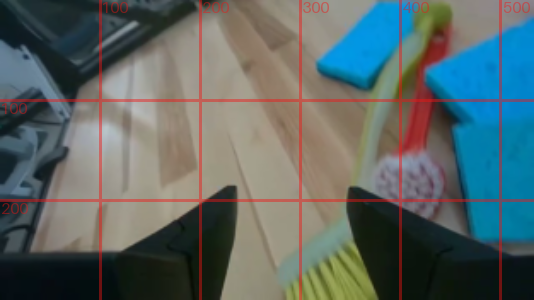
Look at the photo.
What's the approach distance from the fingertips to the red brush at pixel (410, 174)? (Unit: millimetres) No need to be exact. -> 36
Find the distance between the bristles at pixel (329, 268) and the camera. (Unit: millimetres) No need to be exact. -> 149
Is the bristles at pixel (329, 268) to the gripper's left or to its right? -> right
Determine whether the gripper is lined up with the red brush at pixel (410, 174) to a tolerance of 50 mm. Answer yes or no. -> No
